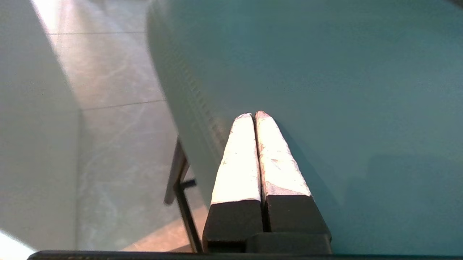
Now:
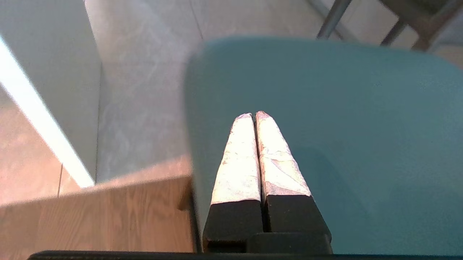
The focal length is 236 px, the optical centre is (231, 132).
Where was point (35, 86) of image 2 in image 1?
out of view
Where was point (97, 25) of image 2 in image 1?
[75, 65]
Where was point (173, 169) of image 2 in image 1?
[174, 237]
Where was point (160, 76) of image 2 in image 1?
[150, 118]
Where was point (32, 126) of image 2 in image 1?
out of view
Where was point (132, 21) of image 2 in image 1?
[114, 56]
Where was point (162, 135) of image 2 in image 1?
[157, 192]
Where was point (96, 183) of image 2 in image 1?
out of view
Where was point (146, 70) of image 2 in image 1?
[132, 112]
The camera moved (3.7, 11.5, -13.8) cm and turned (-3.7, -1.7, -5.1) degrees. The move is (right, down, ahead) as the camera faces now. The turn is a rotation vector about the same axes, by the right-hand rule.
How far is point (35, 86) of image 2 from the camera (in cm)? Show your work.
Same point in image 1: out of view, so can't triangulate
Depth ≈ 43.3 cm
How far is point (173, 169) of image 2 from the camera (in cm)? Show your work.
Same point in image 1: (174, 237)
Lens distortion: small
With the camera's turn undone = (174, 237) rotated by (3.7, 1.7, 5.1) degrees = (175, 214)
Parallax in y = 214 − 169 = 45 px
Pixels from centre = 214 − 132 = 82 px
Depth = (focal length × move down − pixels from centre × move ahead) ÷ parallax = (236 × 11.5 − 82 × (-13.8)) ÷ 45 = (2714 − (-1131.6)) ÷ 45 = 3845.6 ÷ 45 = 85.5 cm
